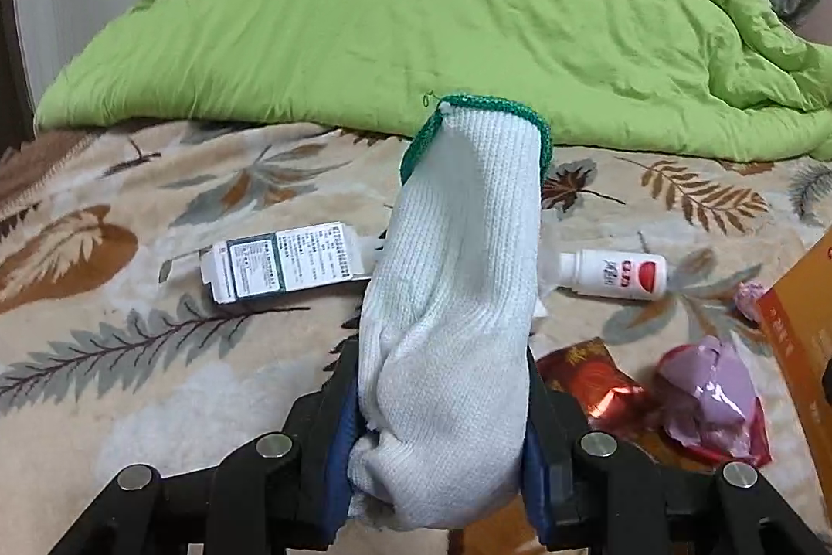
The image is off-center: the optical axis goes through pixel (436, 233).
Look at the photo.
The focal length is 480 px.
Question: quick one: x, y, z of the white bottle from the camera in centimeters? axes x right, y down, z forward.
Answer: [11.3, 2.8, 28.3]

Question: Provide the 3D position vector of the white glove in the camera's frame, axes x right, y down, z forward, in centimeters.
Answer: [0.4, 1.9, 9.2]

